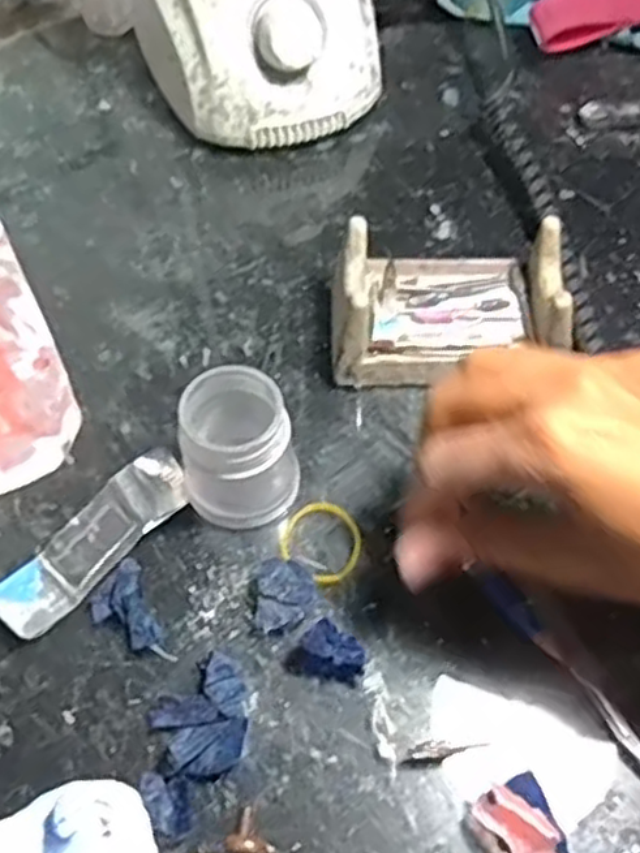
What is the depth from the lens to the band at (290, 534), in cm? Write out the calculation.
Opposite edges: (288, 518), (356, 568)
Physical span parallel to the image plane ≈ 3.2 cm
Apparent span = √((356 - 288)² + (568 - 518)²) = 84 px
Focal length ≈ 860 px
Depth = focal length × physical span / apparent span = 860 × 3.2 / 84 = 32.8 cm
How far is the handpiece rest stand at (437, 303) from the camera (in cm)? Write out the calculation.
Opposite edges: (330, 303), (573, 303)
Physical span parallel to the image plane ≈ 10.3 cm
Apparent span = 573 - 330 = 243 px
Depth = focal length × physical span / apparent span = 860 × 10.3 / 243 = 36.5 cm
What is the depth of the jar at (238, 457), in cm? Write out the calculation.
Opposite edges: (236, 365), (236, 530)
Physical span parallel to the image plane ≈ 6.2 cm
Apparent span = 530 - 365 = 165 px
Depth = focal length × physical span / apparent span = 860 × 6.2 / 165 = 32.3 cm
